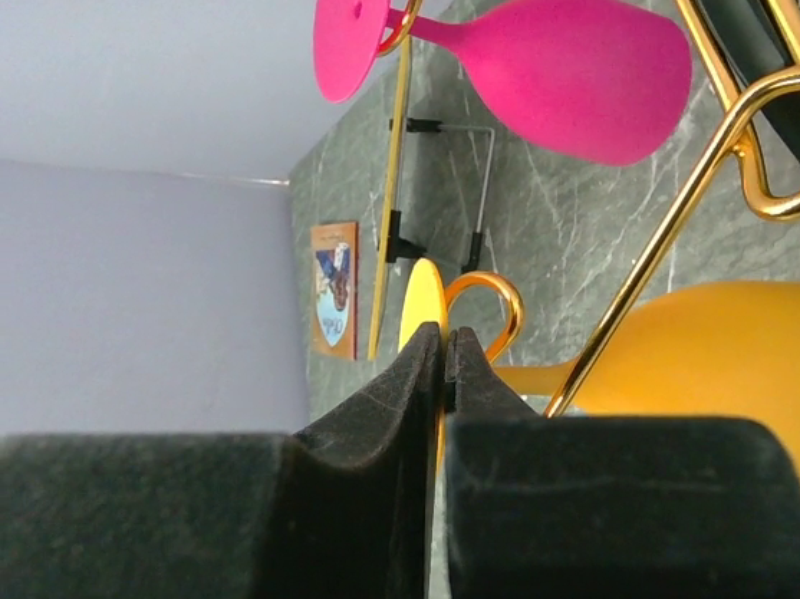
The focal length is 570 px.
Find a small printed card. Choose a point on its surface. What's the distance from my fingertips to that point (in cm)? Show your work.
Where the fingertips would meet: pixel (458, 330), depth ≈ 14.9 cm
Small printed card: pixel (333, 240), depth ≈ 85.0 cm
Forward = object depth - fingertip depth = 85.0 - 14.9 = 70.1 cm
Right of the fingertips ≈ -20.2 cm
Down from the fingertips ≈ -5.5 cm
Total distance = sqrt(forward^2 + right^2 + down^2) = sqrt(70.1^2 + (-20.2)^2 + (-5.5)^2) = 73.2 cm
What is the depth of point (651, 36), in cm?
26.4
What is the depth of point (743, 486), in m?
0.03
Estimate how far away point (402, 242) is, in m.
0.68
